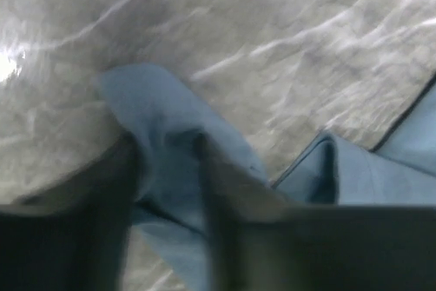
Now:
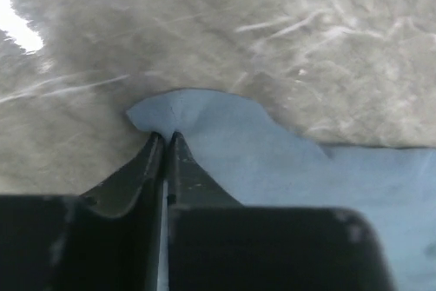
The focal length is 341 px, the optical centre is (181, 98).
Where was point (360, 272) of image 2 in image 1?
on the gripper
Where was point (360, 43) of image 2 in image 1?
[0, 155]
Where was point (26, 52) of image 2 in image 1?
out of view
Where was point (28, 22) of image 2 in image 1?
out of view
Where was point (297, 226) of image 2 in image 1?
on the gripper
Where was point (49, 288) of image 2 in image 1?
on the gripper
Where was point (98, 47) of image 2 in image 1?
out of view
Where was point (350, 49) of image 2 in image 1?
out of view
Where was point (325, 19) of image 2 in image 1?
out of view
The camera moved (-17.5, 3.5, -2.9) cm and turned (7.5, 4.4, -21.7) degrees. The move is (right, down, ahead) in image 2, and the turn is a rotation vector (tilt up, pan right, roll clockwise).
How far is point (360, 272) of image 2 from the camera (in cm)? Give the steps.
In image 1: it moves with the camera, so can't triangulate
Depth by eye ≈ 3.0 cm
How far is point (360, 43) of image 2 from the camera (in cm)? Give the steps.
In image 1: (0, 155)
Lens distortion: small
Without the rotation = (0, 155) rotated by (-7.5, -4.4, 21.7) degrees = (-56, 123)
Shift in x = -56 − 360 = -416 px
Pixels from centre = -56 − 181 = -237 px
Depth = (focal length × move right − pixels from centre × move ahead) ÷ shift = (341 × (-17.5) − (-237) × (-2.9)) ÷ (-416) = (-5967.5 − 687.3) ÷ (-416) = -6654.8 ÷ (-416) = 16.0 cm
